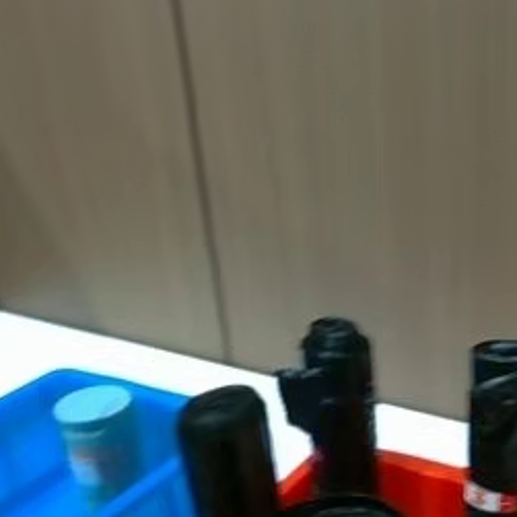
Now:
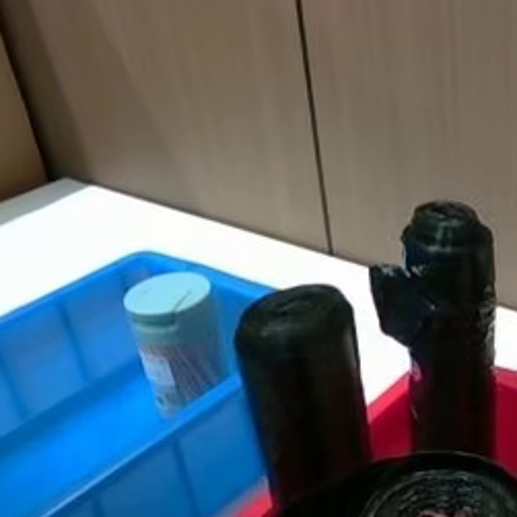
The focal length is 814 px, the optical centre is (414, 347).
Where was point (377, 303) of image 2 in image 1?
[285, 399]
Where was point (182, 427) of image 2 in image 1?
[118, 514]
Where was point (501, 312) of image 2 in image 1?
[378, 406]
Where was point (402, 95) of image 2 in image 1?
[291, 228]
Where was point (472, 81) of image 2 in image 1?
[350, 216]
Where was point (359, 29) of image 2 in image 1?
[252, 174]
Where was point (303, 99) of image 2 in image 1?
[203, 231]
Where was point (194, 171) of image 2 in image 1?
[99, 295]
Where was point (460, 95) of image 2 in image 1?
[340, 228]
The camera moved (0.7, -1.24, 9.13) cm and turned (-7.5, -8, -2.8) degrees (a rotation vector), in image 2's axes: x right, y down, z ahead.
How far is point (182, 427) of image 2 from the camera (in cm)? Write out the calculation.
Match in image 1: (118, 514)
Lens distortion: small
Corrected for the turn = (118, 514) rotated by (7.5, 8, 2.8) degrees = (240, 390)
Parallax in x = 240 - 182 = 58 px
Pixels from centre = 240 - 414 = -174 px
Depth = (focal length · move right - pixels from centre · move ahead) / parallax = (814 · 0.7 - (-174) · 9.13) / 58 = (569.8 - (-1588.62)) / 58 = 2158.42 / 58 = 37.2 cm
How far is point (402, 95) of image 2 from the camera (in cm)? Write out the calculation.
Match in image 1: (291, 228)
Lens distortion: small
Corrected for the turn = (291, 228) rotated by (7.5, 8, 2.8) degrees = (413, 115)
Parallax in y = 115 - 95 = 20 px
Pixels from centre = 115 - 347 = -232 px
Depth = (focal length · move down - pixels from centre · move ahead) / parallax = (814 · (-1.24) - (-232) · 9.13) / 20 = (-1009.36 - (-2118.16)) / 20 = 1108.8 / 20 = 55.4 cm
